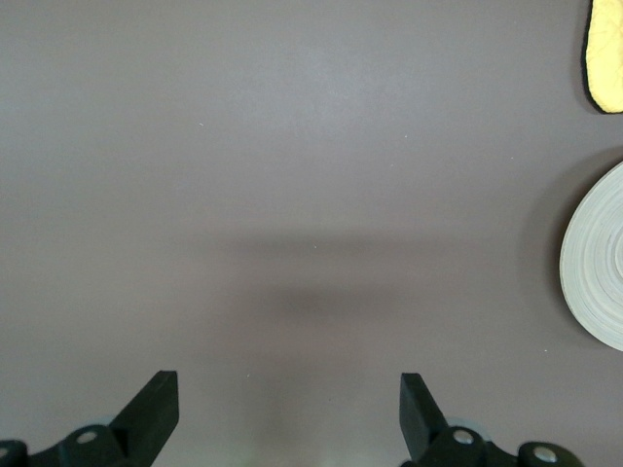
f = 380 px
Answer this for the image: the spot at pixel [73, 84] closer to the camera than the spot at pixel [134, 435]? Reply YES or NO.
NO.
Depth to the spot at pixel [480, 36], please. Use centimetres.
About 47.7 cm from the camera.
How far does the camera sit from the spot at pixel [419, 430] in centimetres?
It's roughly 12.1 cm from the lens.
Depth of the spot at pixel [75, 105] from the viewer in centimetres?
The camera is 52.0 cm from the spot at pixel [75, 105].
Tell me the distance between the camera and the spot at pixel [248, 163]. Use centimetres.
Somewhere near 52.6 cm.
